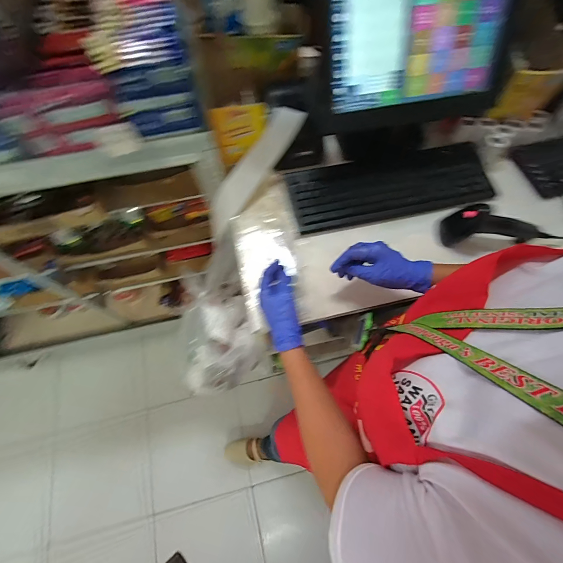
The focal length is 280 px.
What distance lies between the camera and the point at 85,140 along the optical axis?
43.4 cm

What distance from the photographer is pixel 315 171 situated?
0.63m

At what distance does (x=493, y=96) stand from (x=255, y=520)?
1.55 m

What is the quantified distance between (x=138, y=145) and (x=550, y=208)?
2.678 feet

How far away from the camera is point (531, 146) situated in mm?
657

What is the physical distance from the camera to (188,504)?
116.6cm

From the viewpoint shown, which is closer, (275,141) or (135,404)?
(275,141)

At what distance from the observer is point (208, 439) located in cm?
124.3

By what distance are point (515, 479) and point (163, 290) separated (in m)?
1.29

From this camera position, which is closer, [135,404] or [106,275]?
[106,275]

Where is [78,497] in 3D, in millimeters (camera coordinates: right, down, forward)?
(-849, 906, 1187)

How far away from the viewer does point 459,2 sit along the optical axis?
18.25 inches

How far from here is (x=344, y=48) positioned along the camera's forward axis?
47.4 centimetres

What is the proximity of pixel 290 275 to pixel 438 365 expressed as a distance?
1.055 ft

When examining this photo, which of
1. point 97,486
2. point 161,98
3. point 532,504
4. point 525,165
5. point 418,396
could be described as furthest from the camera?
point 97,486

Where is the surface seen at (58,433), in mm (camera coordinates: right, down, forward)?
(-1013, 687, 1285)

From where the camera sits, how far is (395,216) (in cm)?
60.0

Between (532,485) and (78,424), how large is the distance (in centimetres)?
165.7

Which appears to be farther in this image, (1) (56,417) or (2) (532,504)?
(1) (56,417)

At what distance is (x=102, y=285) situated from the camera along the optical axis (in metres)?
1.07

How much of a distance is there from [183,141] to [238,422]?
119.1 cm

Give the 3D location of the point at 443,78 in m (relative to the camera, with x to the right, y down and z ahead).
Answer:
(0.299, -0.375, 0.524)

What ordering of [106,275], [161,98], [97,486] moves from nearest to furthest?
[161,98] → [106,275] → [97,486]
